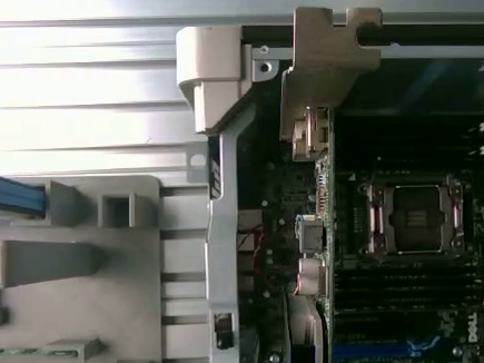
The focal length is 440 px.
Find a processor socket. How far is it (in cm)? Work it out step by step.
Location: (414, 217)
Edges: (369, 215), (462, 215)
Size in the image = 462 − 369 = 93 px
Real size ≈ 8.3 cm
Distance = focal length × real size ÷ size in the image = 440 × 8.3 ÷ 93 = 39.3 cm
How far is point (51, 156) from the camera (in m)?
0.407
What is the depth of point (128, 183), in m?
0.403
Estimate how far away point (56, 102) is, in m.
0.408
